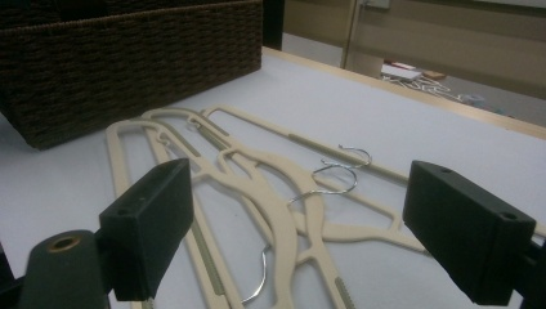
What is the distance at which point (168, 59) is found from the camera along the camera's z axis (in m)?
0.379

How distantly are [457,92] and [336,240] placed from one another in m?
2.325

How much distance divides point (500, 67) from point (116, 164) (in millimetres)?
1650

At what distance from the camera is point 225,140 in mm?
334

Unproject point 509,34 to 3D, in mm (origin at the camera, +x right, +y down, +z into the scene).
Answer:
(1050, -533, 1234)

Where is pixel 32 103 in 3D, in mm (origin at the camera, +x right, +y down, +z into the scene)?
(-249, -53, 288)

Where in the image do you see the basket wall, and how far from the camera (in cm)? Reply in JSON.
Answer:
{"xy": [130, 58], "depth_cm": 34.2}

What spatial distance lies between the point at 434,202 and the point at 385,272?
14.0cm

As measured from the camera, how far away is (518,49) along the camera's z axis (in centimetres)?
123.5

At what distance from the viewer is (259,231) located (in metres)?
0.232

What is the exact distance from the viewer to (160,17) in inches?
13.76

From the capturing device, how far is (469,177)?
0.955ft

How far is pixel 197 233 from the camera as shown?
22.7 cm

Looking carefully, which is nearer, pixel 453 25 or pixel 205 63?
pixel 205 63

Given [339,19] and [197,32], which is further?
[339,19]

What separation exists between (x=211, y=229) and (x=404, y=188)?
18.8 cm

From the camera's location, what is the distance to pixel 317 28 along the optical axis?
1.877 meters

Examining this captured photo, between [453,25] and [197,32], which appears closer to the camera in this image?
[197,32]
